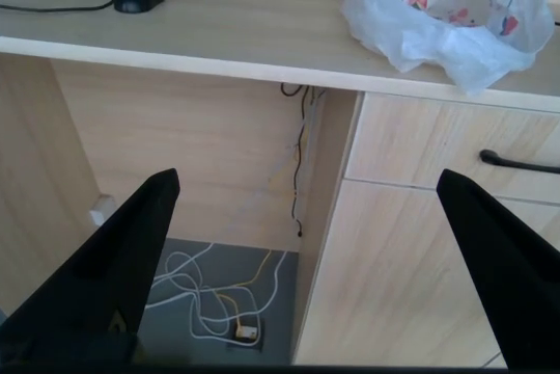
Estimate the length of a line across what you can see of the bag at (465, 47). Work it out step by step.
Real size ≈ 20.9 cm
Endpoints: (366, 47), (542, 47)
Apparent size = 542 − 366 = 176 px
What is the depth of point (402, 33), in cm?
36.9
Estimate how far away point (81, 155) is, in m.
1.073
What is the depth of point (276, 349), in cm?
111.5
